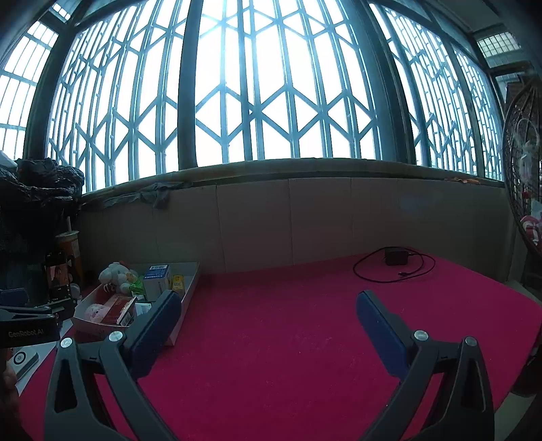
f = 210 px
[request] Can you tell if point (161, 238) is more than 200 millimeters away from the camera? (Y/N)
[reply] Y
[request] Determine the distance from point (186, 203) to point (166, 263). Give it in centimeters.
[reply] roughly 19.0 centimeters
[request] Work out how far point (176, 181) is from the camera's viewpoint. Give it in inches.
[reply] roughly 21.7 inches
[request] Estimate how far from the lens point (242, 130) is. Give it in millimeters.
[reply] roughly 686 millimeters
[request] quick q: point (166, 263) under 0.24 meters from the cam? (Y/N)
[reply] N
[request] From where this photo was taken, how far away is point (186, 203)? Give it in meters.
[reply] roughly 0.543 meters
